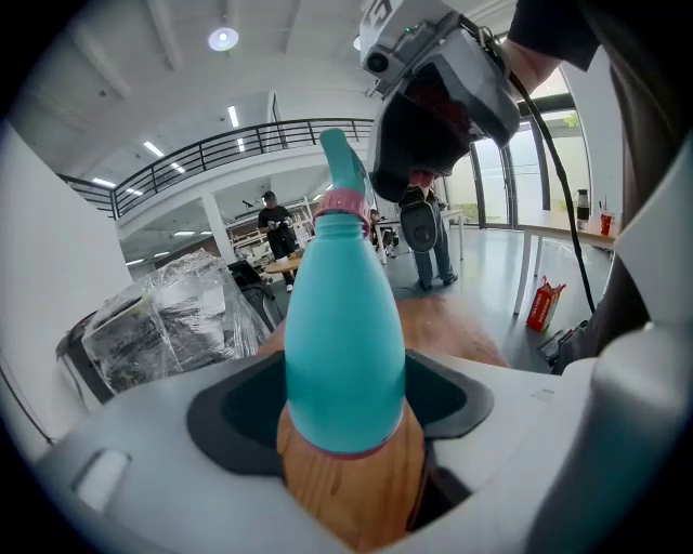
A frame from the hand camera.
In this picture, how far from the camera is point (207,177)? 2426 mm
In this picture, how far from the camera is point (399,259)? 2932 mm
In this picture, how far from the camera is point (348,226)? 73 mm
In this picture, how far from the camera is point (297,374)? 68 mm
